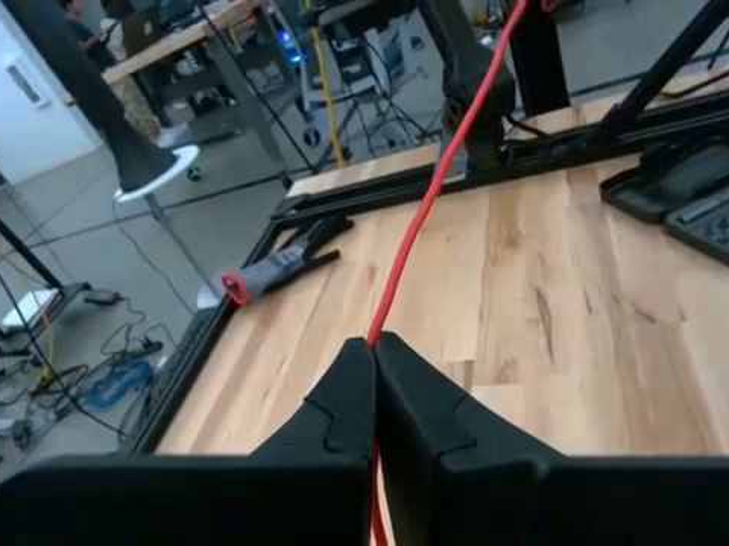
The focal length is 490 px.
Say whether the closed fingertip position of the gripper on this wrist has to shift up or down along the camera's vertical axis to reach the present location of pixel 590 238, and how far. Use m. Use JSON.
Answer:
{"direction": "up", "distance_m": 0.058}

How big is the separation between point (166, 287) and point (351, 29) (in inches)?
84.15

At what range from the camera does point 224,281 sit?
727 mm

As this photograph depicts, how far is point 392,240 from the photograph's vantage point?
724 millimetres

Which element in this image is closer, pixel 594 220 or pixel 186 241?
pixel 594 220

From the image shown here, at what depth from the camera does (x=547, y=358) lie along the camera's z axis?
18.45 inches

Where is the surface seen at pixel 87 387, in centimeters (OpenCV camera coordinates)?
(-134.0, 55.5, 226.0)

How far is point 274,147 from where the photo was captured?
10.132ft

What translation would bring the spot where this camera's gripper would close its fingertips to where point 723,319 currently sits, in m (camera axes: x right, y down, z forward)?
(0.298, 0.019, 0.325)

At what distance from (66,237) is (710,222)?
4.669 m

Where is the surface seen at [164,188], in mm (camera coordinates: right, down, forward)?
(-1795, -757, 4286)

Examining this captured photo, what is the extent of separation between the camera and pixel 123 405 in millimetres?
2038

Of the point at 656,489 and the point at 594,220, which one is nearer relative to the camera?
the point at 656,489

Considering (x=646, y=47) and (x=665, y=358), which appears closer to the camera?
(x=665, y=358)

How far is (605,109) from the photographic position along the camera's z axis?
2.555 feet

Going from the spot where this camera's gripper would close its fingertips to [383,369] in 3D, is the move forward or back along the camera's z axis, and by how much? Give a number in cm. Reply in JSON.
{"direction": "back", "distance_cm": 2.1}

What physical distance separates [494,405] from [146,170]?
1.938m

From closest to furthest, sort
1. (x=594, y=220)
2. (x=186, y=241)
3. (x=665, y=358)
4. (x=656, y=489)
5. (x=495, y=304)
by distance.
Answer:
1. (x=656, y=489)
2. (x=665, y=358)
3. (x=495, y=304)
4. (x=594, y=220)
5. (x=186, y=241)

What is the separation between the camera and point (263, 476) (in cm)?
3.4

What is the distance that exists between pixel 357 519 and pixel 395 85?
8.831ft

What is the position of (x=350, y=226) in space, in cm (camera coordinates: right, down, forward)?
(-2.5, -7.5, 79.9)

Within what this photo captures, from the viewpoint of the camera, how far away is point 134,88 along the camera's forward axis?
12.617 feet

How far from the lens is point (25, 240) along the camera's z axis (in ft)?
13.909

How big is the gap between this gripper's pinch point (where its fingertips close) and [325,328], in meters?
0.520

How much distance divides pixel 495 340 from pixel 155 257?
308.9cm

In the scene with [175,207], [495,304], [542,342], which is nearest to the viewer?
[542,342]

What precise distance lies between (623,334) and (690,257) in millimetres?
117
